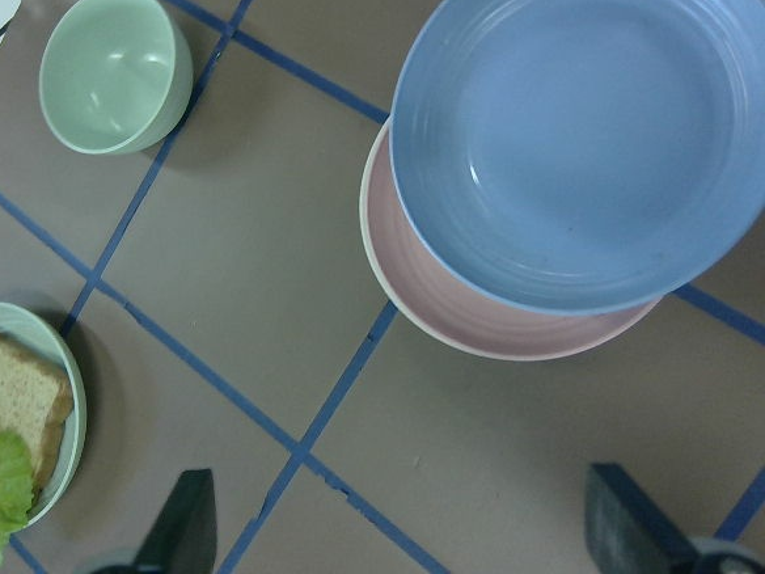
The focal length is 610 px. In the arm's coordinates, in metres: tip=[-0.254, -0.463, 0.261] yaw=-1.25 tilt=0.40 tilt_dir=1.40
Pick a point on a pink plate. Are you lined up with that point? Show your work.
Pink plate: pixel (481, 325)
Spot straight below the gripper: (508, 373)
Offset right in the picture ≈ -0.011 m
Offset up in the picture ≈ 0.033 m
Picture right, in the arm's axes = (cos(yaw), sin(yaw)) = (cos(-1.25), sin(-1.25)) = (0.315, -0.949)
Picture up, in the arm's axes = (-sin(yaw), cos(yaw)) = (0.949, 0.315)
Move = offset right × picture right + offset up × picture up = -0.011 × (0.315, -0.949) + 0.033 × (0.949, 0.315) = (0.028, 0.021) m
Goal = tip + move = (-0.254, -0.463) + (0.028, 0.021) = (-0.226, -0.442) m
Length of the move = √(0.028² + 0.021²) = 0.035 m
Lined up (within 0.02 m)? 0.035 ≥ 0.02, so no
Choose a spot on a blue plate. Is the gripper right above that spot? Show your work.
Blue plate: pixel (577, 135)
Spot straight below the gripper: (508, 373)
Offset right in the picture ≈ 0.050 m
Offset up in the picture ≈ 0.141 m
Picture right, in the arm's axes = (cos(yaw), sin(yaw)) = (cos(-1.25), sin(-1.25)) = (0.315, -0.949)
Picture up, in the arm's axes = (-sin(yaw), cos(yaw)) = (0.949, 0.315)
Move = offset right × picture right + offset up × picture up = 0.050 × (0.315, -0.949) + 0.141 × (0.949, 0.315) = (0.150, -0.003) m
Goal = tip + move = (-0.254, -0.463) + (0.150, -0.003) = (-0.104, -0.466) m
Length of the move = √(0.150² + (-0.003)²) = 0.150 m
Lined up (within 0.02 m)? 0.150 ≥ 0.02, so no
